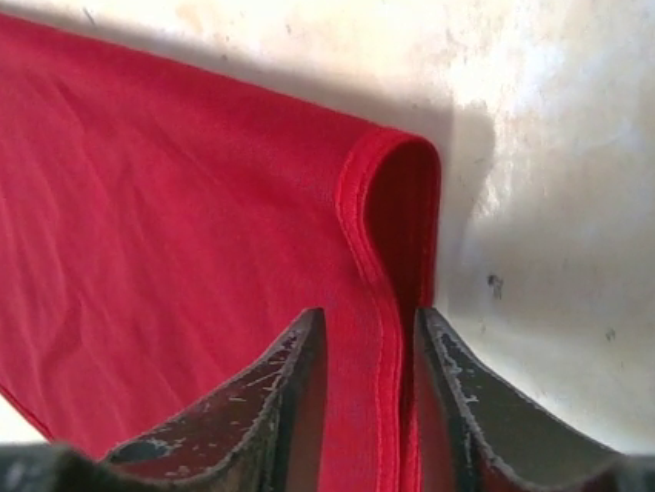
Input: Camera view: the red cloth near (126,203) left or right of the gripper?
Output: left
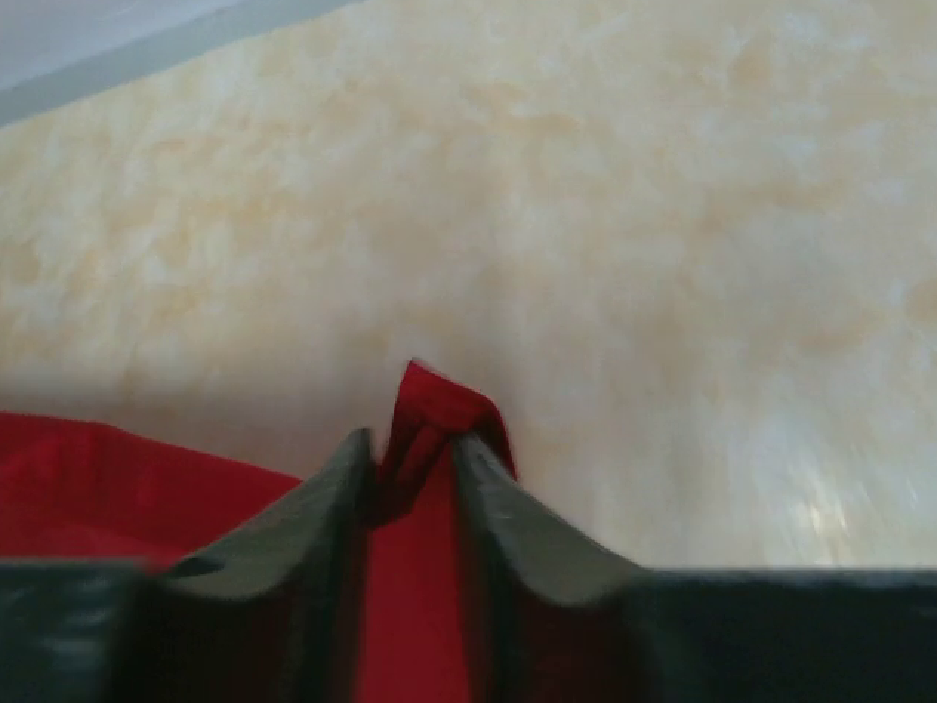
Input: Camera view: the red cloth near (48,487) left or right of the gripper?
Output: left
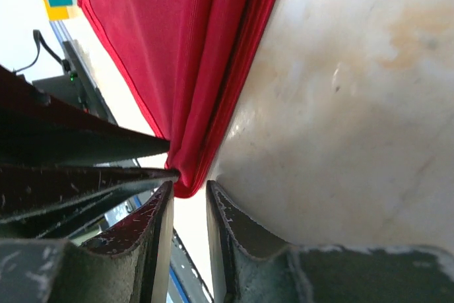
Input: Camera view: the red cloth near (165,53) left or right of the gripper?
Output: left
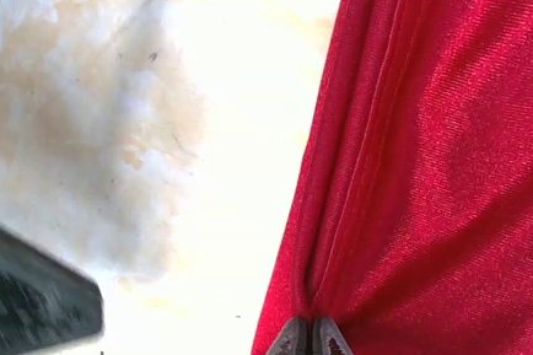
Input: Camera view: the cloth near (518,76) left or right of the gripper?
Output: right
